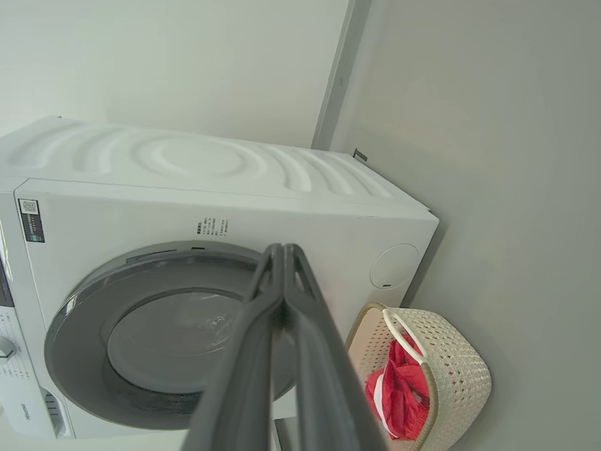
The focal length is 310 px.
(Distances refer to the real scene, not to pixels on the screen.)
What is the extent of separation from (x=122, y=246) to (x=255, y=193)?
0.214 m

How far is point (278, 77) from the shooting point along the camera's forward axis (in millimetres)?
884

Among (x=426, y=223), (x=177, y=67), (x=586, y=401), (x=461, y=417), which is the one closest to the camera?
(x=586, y=401)

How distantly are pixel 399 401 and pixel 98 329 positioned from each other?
50.1 cm

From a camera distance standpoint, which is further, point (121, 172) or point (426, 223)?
point (426, 223)

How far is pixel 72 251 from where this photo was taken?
1.328 ft

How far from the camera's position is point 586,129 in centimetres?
42.2

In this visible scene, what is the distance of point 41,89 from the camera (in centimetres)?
73.2

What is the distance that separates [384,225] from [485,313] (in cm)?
22.3

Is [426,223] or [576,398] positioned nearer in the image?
[576,398]

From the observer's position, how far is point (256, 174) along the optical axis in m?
0.573

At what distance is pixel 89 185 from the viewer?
40.2 cm

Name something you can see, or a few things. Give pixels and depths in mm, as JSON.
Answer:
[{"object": "clothes", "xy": [400, 395], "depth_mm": 520}, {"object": "basket", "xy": [454, 369], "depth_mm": 458}]

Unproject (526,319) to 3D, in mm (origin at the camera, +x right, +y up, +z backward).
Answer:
(323, -135, -454)

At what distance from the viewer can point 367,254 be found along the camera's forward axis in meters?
0.526

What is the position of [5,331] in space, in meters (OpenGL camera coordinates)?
(-0.470, -0.167, -0.427)

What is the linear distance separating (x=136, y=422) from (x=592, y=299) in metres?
0.744

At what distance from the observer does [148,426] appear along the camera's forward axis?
54.2cm
